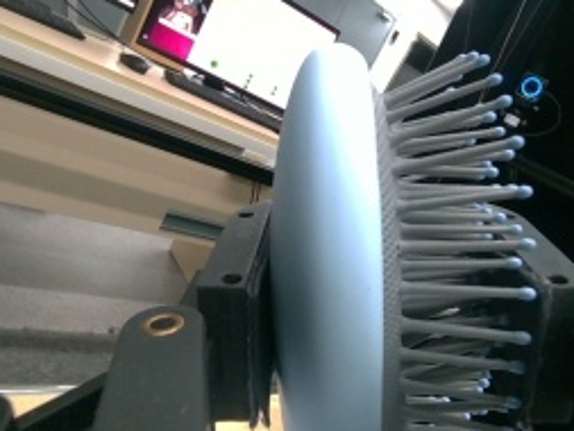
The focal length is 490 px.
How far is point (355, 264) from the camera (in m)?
0.07
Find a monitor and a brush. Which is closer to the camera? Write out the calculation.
Monitor: at (223, 28), depth ≈ 161.7 cm
Brush: at (398, 241), depth ≈ 8.6 cm
Comparison: 8.6 < 161.7
Answer: brush
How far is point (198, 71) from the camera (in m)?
1.65
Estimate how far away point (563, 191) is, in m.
1.29
